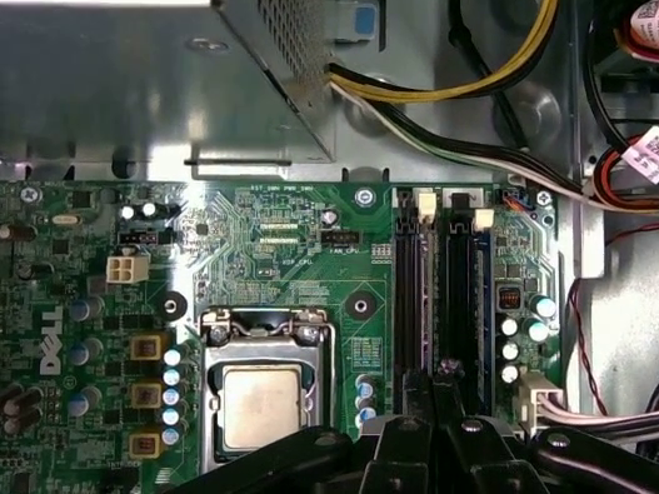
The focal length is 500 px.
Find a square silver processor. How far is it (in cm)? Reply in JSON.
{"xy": [263, 394], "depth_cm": 18.9}
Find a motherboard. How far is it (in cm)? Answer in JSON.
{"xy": [188, 324], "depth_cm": 19.5}
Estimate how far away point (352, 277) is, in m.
0.20
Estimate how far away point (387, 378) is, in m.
0.20
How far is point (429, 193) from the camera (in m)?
0.20
